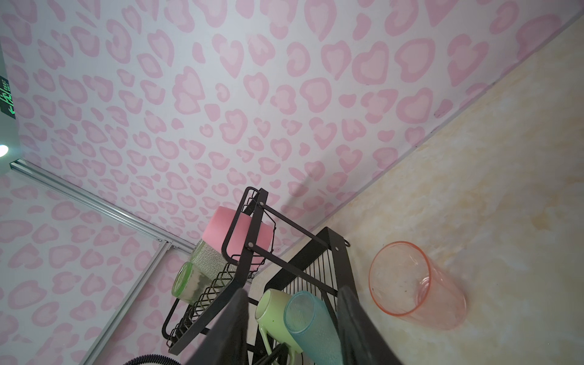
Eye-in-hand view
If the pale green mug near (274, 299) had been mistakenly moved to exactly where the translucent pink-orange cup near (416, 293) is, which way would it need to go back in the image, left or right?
Left
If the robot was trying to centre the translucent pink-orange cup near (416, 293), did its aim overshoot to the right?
No
